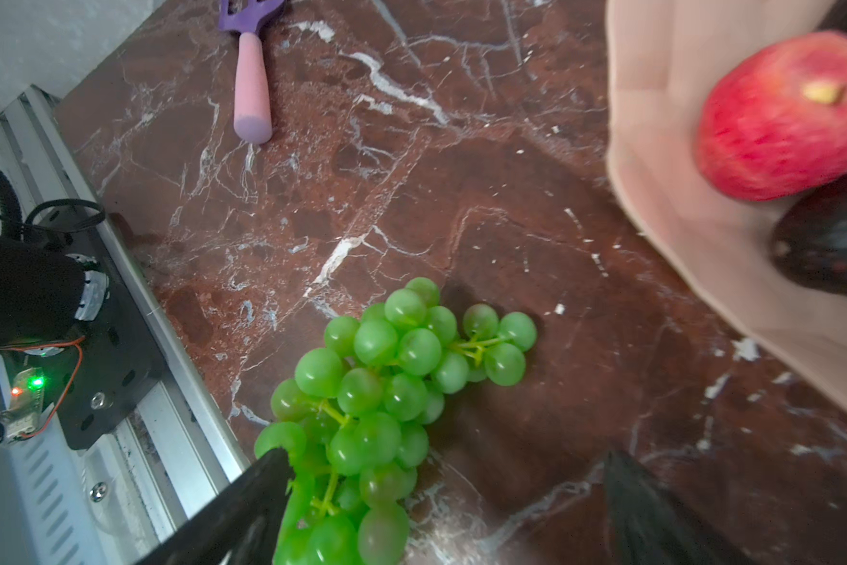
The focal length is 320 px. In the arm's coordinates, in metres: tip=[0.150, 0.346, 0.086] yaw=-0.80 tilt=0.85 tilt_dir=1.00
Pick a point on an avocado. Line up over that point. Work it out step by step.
Avocado: pixel (826, 247)
Spot straight below the gripper: (476, 437)
Offset right in the image ≈ 0.138 m
Offset up in the image ≈ 0.065 m
Image right, in the arm's axes = (cos(yaw), sin(yaw)) = (cos(-0.80), sin(-0.80)) = (0.697, -0.717)
Image up, in the arm's axes = (-sin(yaw), cos(yaw)) = (0.717, 0.697)
Move = offset right · image right + offset up · image up = 0.138 · (0.697, -0.717) + 0.065 · (0.717, 0.697) = (0.143, -0.054) m
New position = tip + move = (0.150, 0.346) + (0.143, -0.054) = (0.293, 0.292) m
Distance to move = √(0.143² + (-0.054)²) = 0.153 m
Lined up to begin with (within 0.02 m)? 0.153 ≥ 0.02, so no
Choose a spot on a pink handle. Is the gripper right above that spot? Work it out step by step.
Pink handle: pixel (253, 105)
Spot straight below the gripper: (476, 437)
Offset right in the image ≈ -0.156 m
Offset up in the image ≈ 0.214 m
Image right, in the arm's axes = (cos(yaw), sin(yaw)) = (cos(-0.80), sin(-0.80)) = (0.697, -0.717)
Image up, in the arm's axes = (-sin(yaw), cos(yaw)) = (0.717, 0.697)
Move = offset right · image right + offset up · image up = -0.156 · (0.697, -0.717) + 0.214 · (0.717, 0.697) = (0.045, 0.261) m
New position = tip + move = (0.150, 0.346) + (0.045, 0.261) = (0.195, 0.607) m
Distance to move = √(0.045² + 0.261²) = 0.265 m
Lined up (within 0.02 m)? 0.265 ≥ 0.02, so no
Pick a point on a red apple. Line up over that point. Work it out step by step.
Red apple: pixel (797, 114)
Spot straight below the gripper: (476, 437)
Offset right in the image ≈ 0.130 m
Offset up in the image ≈ 0.107 m
Image right, in the arm's axes = (cos(yaw), sin(yaw)) = (cos(-0.80), sin(-0.80)) = (0.697, -0.717)
Image up, in the arm's axes = (-sin(yaw), cos(yaw)) = (0.717, 0.697)
Move = offset right · image right + offset up · image up = 0.130 · (0.697, -0.717) + 0.107 · (0.717, 0.697) = (0.167, -0.019) m
New position = tip + move = (0.150, 0.346) + (0.167, -0.019) = (0.317, 0.327) m
Distance to move = √(0.167² + (-0.019)²) = 0.168 m
Lined up to begin with (within 0.02 m)? 0.168 ≥ 0.02, so no
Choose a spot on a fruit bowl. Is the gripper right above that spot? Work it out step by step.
Fruit bowl: pixel (679, 33)
Spot straight below the gripper: (476, 437)
Offset right in the image ≈ 0.116 m
Offset up in the image ≈ 0.178 m
Image right, in the arm's axes = (cos(yaw), sin(yaw)) = (cos(-0.80), sin(-0.80)) = (0.697, -0.717)
Image up, in the arm's axes = (-sin(yaw), cos(yaw)) = (0.717, 0.697)
Move = offset right · image right + offset up · image up = 0.116 · (0.697, -0.717) + 0.178 · (0.717, 0.697) = (0.208, 0.041) m
New position = tip + move = (0.150, 0.346) + (0.208, 0.041) = (0.358, 0.387) m
Distance to move = √(0.208² + 0.041²) = 0.212 m
Lined up (within 0.02 m)? 0.212 ≥ 0.02, so no
